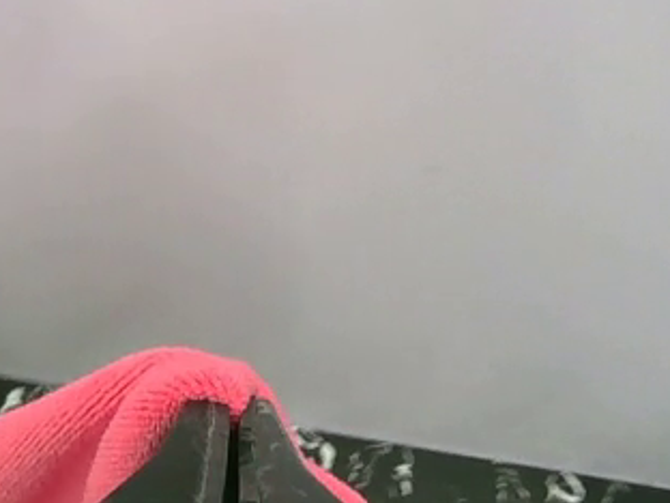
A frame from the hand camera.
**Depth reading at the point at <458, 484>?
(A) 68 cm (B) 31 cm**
A

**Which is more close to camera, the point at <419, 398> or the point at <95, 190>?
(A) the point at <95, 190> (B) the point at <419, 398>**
A

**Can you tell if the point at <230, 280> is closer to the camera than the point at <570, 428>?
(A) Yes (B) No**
A

